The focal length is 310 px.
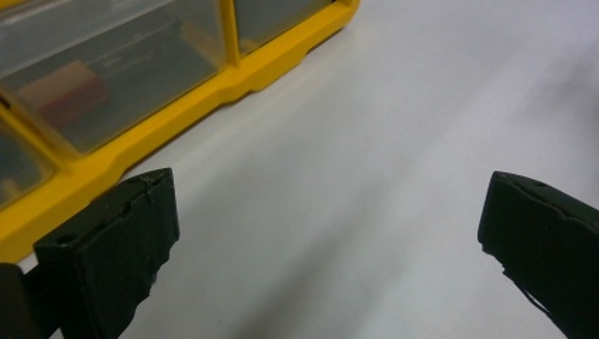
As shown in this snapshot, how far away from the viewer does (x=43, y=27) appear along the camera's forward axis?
112mm

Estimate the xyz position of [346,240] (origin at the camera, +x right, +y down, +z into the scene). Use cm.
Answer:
(2.8, 4.2, 18.3)

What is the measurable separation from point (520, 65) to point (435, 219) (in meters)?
0.19

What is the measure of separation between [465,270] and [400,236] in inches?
1.63

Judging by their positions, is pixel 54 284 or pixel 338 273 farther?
pixel 338 273

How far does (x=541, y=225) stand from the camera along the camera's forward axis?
0.07 m

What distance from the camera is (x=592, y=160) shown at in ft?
0.75

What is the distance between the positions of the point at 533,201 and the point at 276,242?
0.435 ft

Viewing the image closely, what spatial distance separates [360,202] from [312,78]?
0.372ft

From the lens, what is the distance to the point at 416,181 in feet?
0.68

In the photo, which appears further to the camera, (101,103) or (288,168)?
(288,168)

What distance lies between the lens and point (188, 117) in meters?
0.20

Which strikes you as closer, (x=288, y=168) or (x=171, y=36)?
(x=171, y=36)

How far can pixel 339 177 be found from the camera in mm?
205

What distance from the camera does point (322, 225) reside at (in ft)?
0.61

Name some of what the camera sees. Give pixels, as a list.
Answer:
- clear drawers (120, 72)

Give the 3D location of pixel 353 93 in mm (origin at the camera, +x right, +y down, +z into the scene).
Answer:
(43, -61, 245)

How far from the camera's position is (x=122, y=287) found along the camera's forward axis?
0.07 metres
